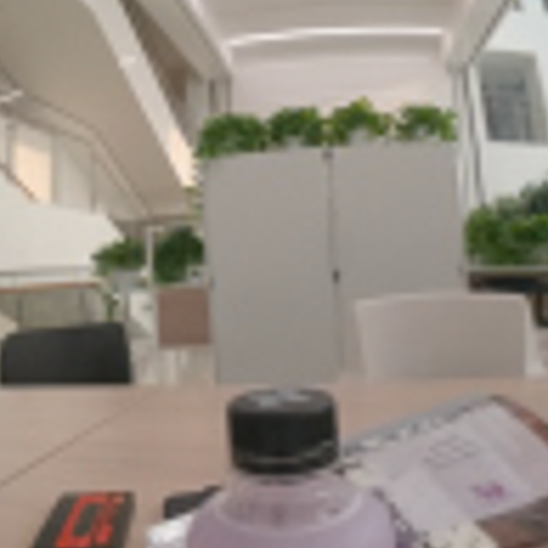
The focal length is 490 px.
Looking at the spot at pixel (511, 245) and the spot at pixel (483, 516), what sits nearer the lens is the spot at pixel (483, 516).
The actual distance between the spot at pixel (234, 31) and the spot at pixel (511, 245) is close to 6.06 m.
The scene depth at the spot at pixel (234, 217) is 3.04 m.
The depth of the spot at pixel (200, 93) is 7.91 m.
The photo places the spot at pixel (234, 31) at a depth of 7.19 m.
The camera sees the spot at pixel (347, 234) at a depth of 2.94 m.
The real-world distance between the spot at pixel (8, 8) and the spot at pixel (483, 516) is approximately 5.69 m.
